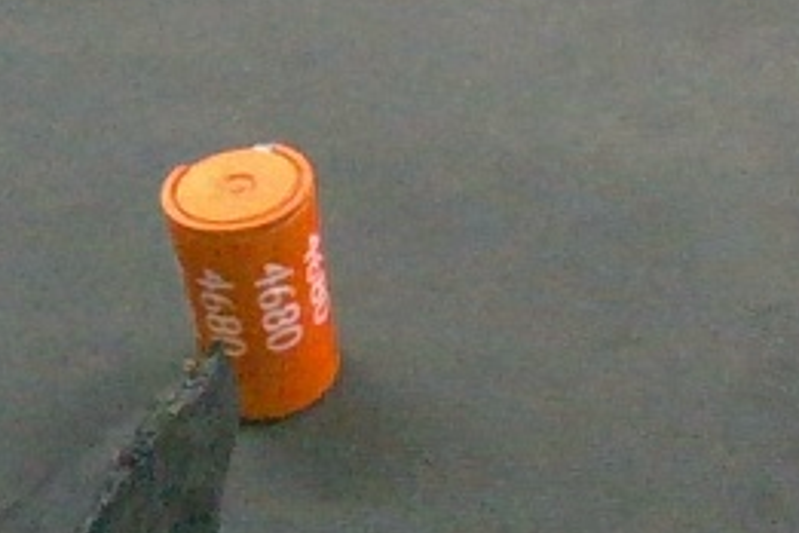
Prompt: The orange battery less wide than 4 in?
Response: yes

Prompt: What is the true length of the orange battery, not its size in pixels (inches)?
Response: 3.5 in

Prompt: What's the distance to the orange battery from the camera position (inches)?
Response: 14.4 in

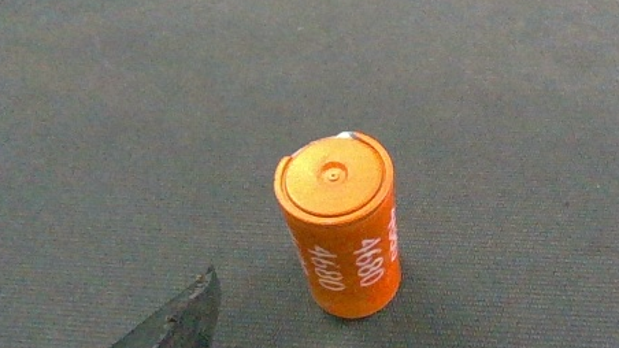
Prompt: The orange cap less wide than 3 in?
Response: yes

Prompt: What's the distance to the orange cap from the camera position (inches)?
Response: 7.9 in

